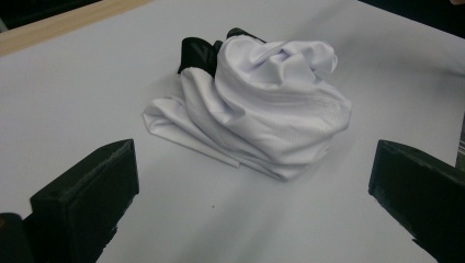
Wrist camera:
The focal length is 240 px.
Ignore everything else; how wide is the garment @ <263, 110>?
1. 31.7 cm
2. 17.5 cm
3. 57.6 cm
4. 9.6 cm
2

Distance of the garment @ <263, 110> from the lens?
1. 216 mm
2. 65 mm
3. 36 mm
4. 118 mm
1

